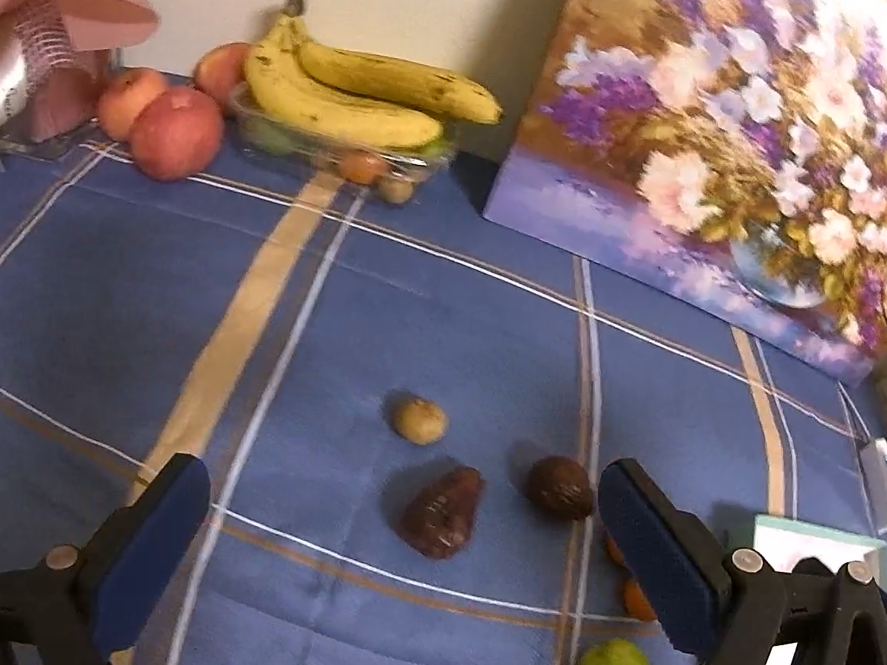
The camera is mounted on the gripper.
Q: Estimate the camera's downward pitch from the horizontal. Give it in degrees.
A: 50 degrees.
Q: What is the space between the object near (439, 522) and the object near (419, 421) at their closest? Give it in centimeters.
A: 2.0 cm.
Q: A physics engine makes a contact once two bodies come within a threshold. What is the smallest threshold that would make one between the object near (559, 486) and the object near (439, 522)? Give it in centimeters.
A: 2.9 cm.
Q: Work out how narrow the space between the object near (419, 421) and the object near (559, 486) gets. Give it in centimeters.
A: 5.2 cm.
